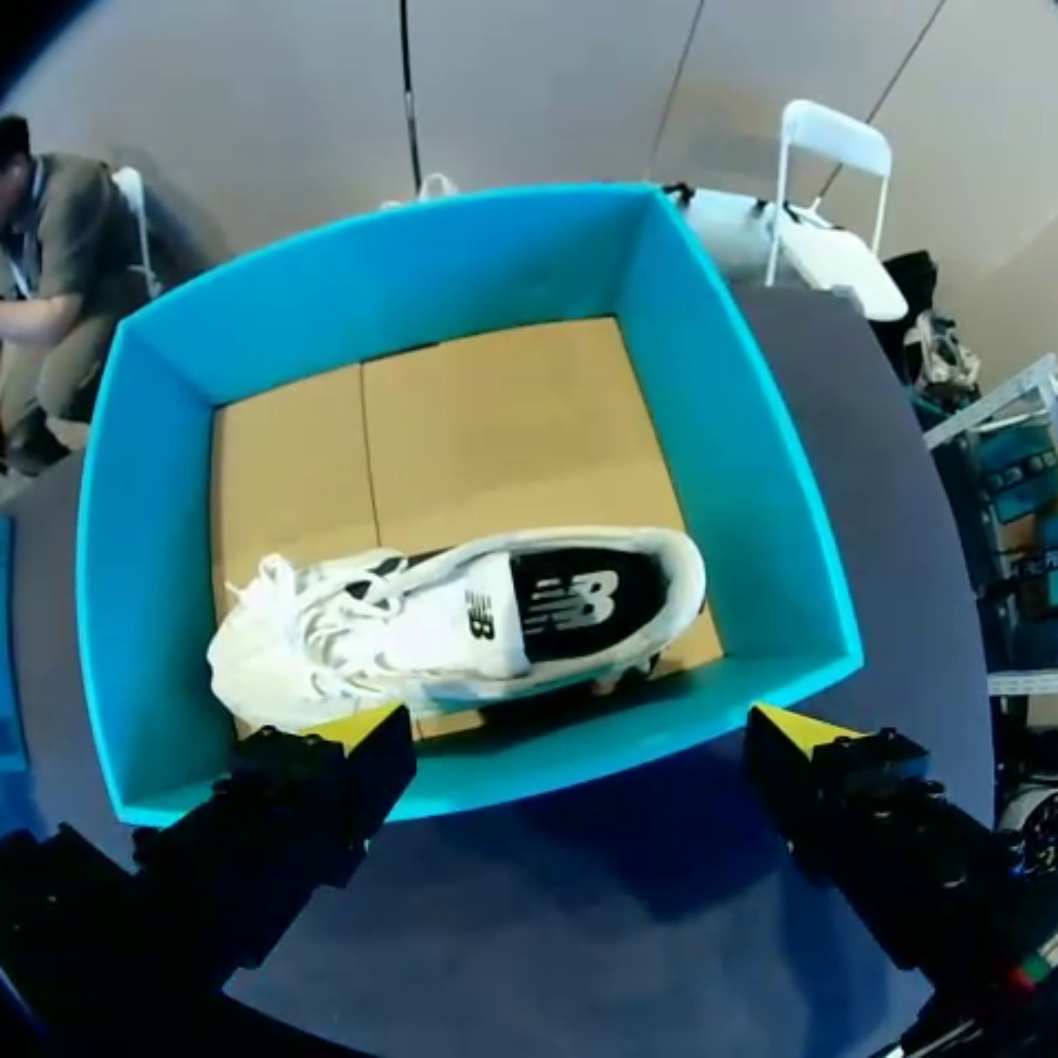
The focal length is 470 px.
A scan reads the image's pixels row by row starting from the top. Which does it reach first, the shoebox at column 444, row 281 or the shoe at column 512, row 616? the shoebox
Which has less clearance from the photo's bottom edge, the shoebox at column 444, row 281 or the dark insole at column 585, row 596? the dark insole
